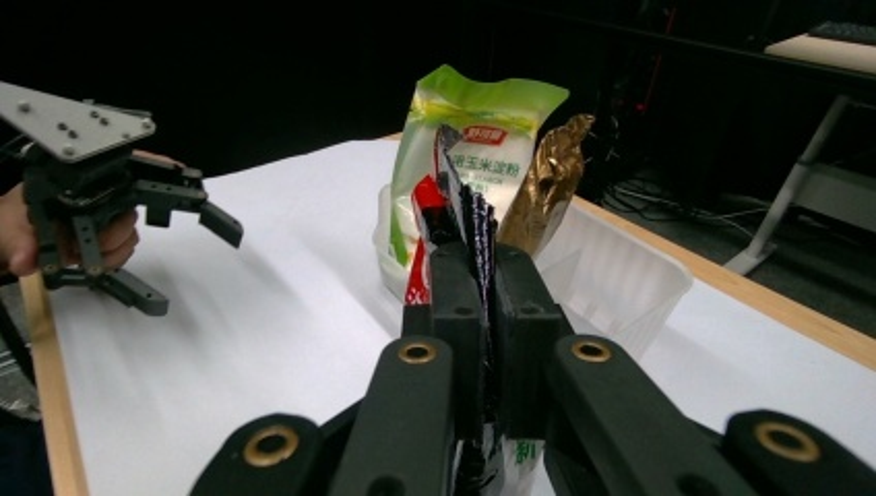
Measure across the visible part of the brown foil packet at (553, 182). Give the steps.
True size ~ 3.1 cm
Edge pixels: (530, 171), (573, 192)
Size in the image = sqrt((573 - 530)**2 + (192 - 171)**2) = 48 px
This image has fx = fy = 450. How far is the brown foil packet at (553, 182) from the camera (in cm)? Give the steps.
Distance = focal length * true size / size in the image = 450 * 3.1 / 48 = 29.1 cm
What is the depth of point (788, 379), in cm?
35.3
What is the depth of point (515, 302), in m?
0.08
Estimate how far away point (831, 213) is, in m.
1.39
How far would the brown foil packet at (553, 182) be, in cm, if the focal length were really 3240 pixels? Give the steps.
Distance = focal length * true size / size in the image = 3240 * 3.1 / 48 = 209.2 cm
